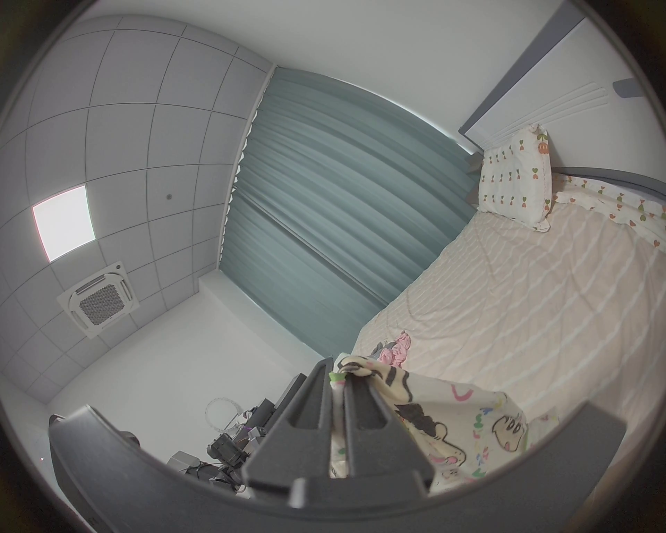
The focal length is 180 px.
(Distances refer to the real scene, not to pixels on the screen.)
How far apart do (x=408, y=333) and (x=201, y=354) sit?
297.5 cm

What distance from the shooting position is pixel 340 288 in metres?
2.157

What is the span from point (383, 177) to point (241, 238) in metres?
2.145

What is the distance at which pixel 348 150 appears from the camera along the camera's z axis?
1507 mm

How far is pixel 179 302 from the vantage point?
2.575 metres

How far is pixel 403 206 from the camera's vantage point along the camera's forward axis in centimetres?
152.6

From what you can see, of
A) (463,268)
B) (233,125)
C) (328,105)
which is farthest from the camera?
(233,125)

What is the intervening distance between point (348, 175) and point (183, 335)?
10.914 feet

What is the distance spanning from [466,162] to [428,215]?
1.912 feet

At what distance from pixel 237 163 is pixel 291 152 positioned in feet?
2.933

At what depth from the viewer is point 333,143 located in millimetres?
1524

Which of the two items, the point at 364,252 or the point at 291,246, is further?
the point at 291,246

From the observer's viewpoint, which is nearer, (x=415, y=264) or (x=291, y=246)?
(x=415, y=264)

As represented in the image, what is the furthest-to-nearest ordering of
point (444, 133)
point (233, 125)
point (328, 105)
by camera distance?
point (233, 125) > point (328, 105) > point (444, 133)

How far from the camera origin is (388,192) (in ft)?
5.018

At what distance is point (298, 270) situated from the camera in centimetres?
230.2

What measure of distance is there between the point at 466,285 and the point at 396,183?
1106mm

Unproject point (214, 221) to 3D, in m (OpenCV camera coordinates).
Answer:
(-1.787, -0.682, 2.365)

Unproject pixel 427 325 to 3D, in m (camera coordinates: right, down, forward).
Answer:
(0.501, 0.307, 0.854)

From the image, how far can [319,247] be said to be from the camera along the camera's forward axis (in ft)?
6.701

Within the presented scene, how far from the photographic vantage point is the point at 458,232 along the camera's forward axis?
1.402 meters

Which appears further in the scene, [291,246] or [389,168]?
[291,246]

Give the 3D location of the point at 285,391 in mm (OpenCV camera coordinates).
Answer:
(-745, 1957, 2430)
